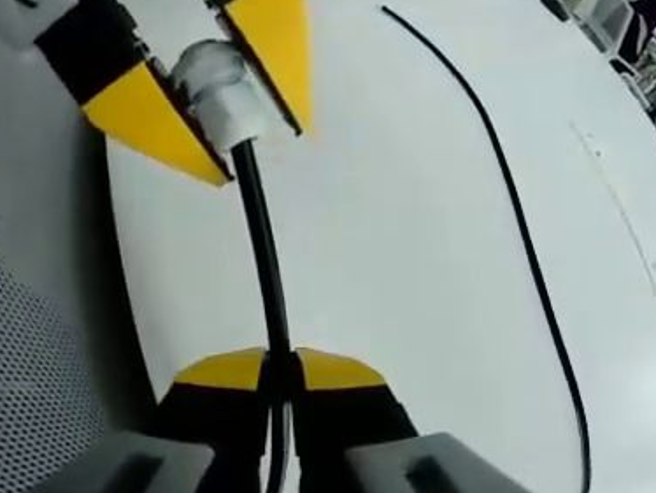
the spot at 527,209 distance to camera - 331 millimetres
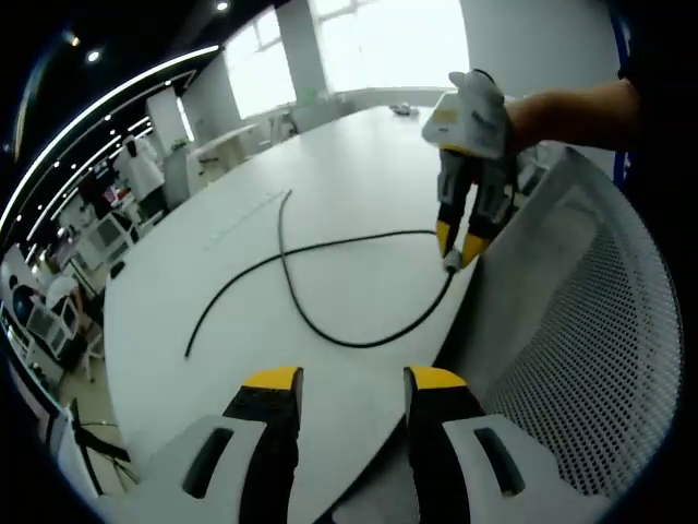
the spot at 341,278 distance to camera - 384 millimetres
